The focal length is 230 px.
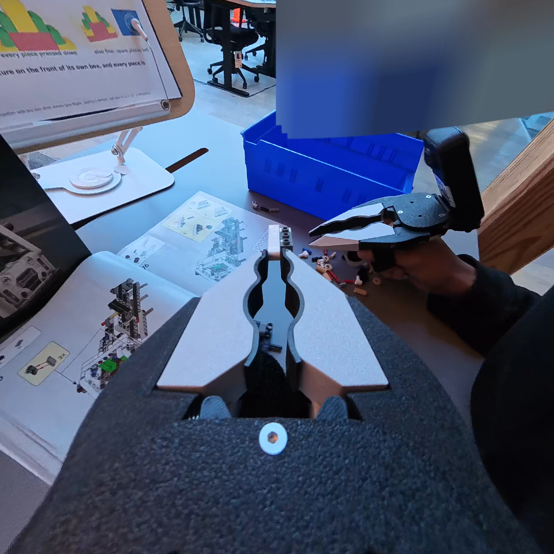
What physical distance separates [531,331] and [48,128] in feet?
1.75

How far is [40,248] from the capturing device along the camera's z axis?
234mm

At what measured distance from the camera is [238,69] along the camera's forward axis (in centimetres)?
288.9

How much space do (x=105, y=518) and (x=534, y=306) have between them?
0.36m

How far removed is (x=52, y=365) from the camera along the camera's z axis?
9.02 inches

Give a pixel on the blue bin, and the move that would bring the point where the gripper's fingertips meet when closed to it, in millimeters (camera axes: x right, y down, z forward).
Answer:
(323,174), offset (71, -142, 201)

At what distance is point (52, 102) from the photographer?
253mm

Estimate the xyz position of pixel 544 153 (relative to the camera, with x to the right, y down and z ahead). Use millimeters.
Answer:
(605, -279, 526)

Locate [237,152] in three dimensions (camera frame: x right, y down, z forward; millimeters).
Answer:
(-90, -284, 530)

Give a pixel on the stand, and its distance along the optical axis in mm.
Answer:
(75, 60), 261 mm

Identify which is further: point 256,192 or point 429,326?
point 256,192

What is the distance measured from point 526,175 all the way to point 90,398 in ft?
2.98

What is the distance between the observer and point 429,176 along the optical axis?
2.18m

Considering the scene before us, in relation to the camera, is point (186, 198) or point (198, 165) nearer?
point (186, 198)

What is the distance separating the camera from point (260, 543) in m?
0.04

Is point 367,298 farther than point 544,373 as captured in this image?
Yes

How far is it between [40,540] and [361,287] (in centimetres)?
34.7

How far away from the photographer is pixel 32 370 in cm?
22.5

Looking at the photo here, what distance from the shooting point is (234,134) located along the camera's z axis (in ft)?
1.91
